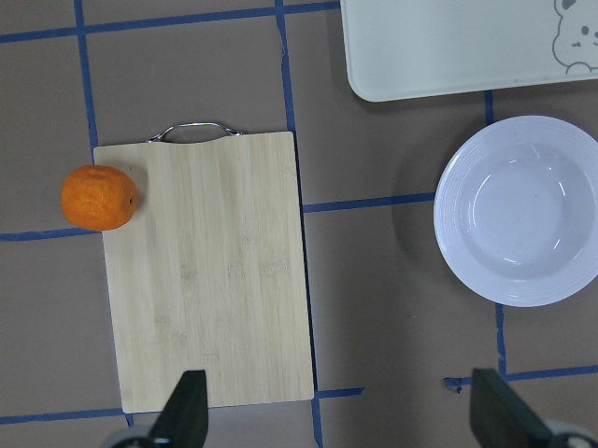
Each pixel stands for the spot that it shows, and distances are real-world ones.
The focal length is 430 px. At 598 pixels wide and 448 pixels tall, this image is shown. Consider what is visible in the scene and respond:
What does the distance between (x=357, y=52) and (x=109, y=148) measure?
1.052 ft

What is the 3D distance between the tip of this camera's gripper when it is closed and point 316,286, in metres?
0.383

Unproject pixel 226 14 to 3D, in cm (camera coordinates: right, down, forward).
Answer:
(-9.2, -25.1, 51.8)

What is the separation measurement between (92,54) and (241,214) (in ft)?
0.863

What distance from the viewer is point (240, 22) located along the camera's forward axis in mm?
518

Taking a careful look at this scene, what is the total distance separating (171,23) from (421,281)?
1.440 feet

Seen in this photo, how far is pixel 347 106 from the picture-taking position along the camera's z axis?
525mm

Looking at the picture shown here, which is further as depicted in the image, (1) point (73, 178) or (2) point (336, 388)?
(2) point (336, 388)

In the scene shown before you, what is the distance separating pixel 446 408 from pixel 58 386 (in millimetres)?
498

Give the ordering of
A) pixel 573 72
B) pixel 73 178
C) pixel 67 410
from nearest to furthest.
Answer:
pixel 73 178 → pixel 573 72 → pixel 67 410

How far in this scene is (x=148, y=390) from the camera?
54.5cm

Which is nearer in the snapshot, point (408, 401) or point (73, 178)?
point (73, 178)

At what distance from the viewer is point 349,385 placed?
1.811ft

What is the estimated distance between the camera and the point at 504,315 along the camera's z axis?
0.545 meters

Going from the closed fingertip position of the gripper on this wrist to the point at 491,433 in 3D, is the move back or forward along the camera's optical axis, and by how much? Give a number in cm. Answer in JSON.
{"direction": "back", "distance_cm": 3.0}

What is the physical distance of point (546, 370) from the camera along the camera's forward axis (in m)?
0.550

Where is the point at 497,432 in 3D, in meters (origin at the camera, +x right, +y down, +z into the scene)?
(0.057, 0.061, 0.126)

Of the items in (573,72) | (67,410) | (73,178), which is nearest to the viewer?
(73,178)

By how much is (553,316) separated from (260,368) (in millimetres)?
376

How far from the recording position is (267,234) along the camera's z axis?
52.9 centimetres

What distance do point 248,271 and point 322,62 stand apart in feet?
0.886

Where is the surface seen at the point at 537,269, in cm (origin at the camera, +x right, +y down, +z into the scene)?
(28.5, 5.6, 52.4)

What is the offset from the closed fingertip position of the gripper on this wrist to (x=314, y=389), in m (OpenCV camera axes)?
(0.002, 0.154, 0.390)

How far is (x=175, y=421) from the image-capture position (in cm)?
11.5

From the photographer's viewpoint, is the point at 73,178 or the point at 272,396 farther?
the point at 272,396

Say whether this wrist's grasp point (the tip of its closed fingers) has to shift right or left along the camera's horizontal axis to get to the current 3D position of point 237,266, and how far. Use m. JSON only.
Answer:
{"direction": "left", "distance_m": 0.092}

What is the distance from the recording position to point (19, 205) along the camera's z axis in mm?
535
